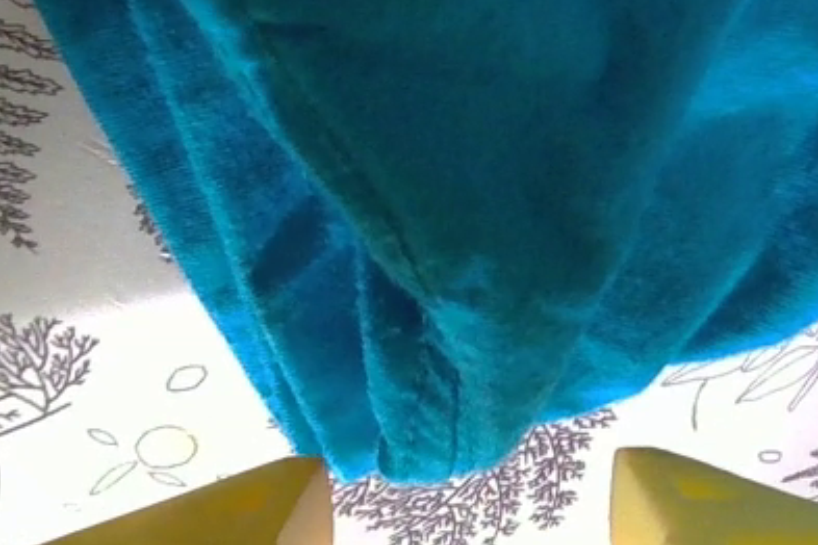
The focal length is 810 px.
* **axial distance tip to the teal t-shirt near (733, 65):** 3 cm.
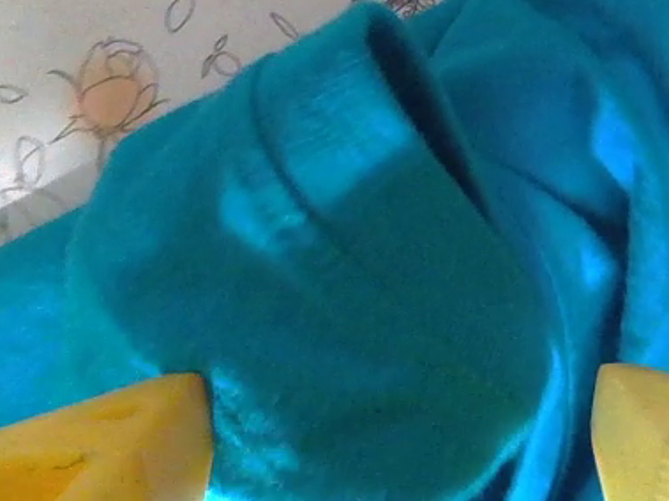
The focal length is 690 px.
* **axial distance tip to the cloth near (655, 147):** 4 cm.
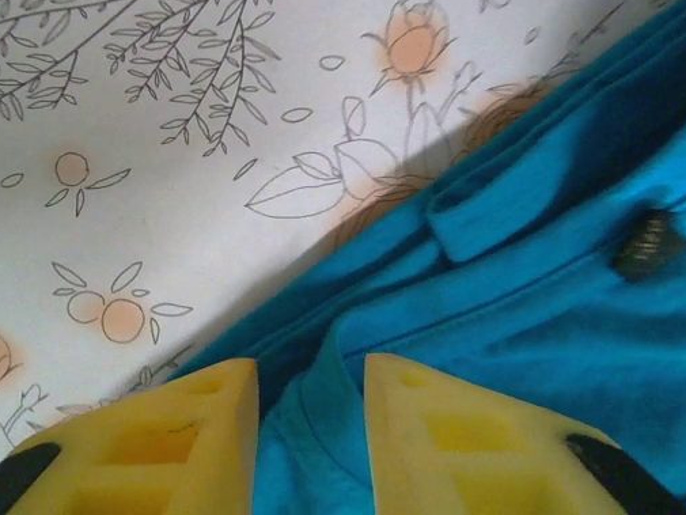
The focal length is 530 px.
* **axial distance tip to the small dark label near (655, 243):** 4 cm.
